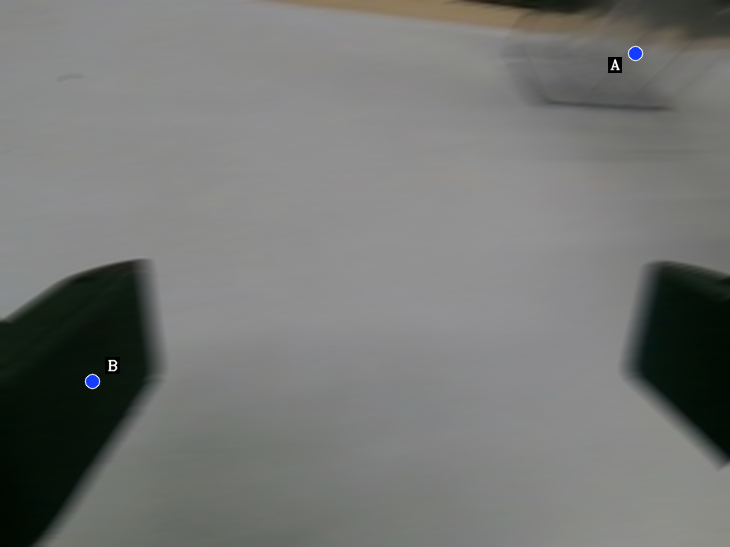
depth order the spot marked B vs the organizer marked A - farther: The organizer marked A.
